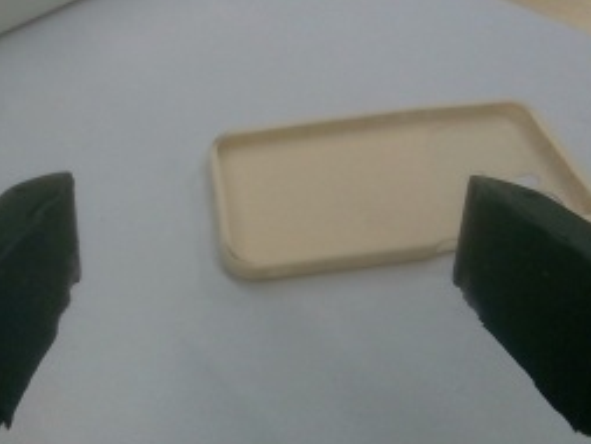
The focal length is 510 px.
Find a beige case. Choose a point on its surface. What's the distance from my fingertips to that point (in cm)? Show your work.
Where the fingertips would meet: at (261, 195), depth: about 11.2 cm
Beige case: at (339, 192), depth: about 24.1 cm
Forward = object depth - fingertip depth = 24.1 - 11.2 = 12.9 cm
Right of the fingertips: about 4.7 cm
Down from the fingertips: about 0.7 cm
Distance = sqrt(forward^2 + right^2 + down^2) = sqrt(12.9^2 + 4.7^2 + 0.7^2) = 13.7 cm
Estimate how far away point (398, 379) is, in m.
0.185
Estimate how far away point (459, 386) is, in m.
0.182
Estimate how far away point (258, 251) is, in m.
0.223
